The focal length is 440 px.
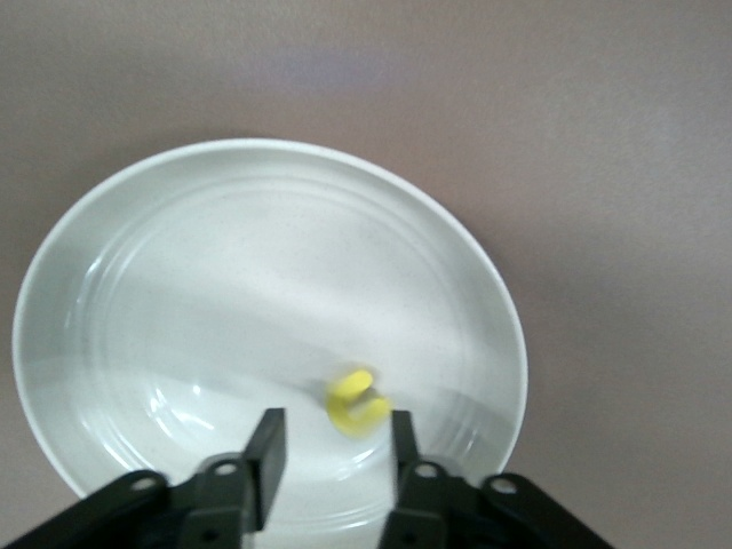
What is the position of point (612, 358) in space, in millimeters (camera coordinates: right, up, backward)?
(108, -36, -194)

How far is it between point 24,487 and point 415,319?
213 mm

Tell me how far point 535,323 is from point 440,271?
53mm

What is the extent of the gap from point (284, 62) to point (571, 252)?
0.132m

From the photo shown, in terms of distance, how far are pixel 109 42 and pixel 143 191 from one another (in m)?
0.054

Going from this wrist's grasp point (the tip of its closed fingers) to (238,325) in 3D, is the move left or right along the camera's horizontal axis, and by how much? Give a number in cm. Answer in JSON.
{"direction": "left", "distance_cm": 4.3}

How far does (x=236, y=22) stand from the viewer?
151mm

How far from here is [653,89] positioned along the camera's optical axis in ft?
0.520

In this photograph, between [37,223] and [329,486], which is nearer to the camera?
[37,223]

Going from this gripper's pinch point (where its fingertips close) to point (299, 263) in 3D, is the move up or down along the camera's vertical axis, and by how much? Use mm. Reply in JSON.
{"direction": "up", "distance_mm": 65}

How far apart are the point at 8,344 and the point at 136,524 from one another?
0.142 meters

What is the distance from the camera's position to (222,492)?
0.108 metres

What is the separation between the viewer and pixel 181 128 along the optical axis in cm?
16.3

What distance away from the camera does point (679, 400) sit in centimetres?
20.2

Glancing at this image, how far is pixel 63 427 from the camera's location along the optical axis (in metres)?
0.183

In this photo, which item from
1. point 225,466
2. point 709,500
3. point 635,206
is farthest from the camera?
point 709,500

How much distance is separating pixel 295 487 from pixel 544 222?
6.53 inches

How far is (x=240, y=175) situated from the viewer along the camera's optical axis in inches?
6.06

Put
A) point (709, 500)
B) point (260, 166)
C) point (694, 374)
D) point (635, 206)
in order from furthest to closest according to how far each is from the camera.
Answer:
point (709, 500)
point (694, 374)
point (635, 206)
point (260, 166)

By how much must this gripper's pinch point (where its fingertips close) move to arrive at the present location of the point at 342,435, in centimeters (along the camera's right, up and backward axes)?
(-0.1, -1.3, -3.9)

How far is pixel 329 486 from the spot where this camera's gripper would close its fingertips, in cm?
6.3

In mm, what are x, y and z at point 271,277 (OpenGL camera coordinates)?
(-39, 0, -177)

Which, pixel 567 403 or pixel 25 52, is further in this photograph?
pixel 567 403

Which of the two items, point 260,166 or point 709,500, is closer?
point 260,166

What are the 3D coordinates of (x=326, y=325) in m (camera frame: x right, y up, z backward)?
(-0.018, -0.020, -0.184)

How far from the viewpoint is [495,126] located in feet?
0.533

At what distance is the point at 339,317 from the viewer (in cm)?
18.3
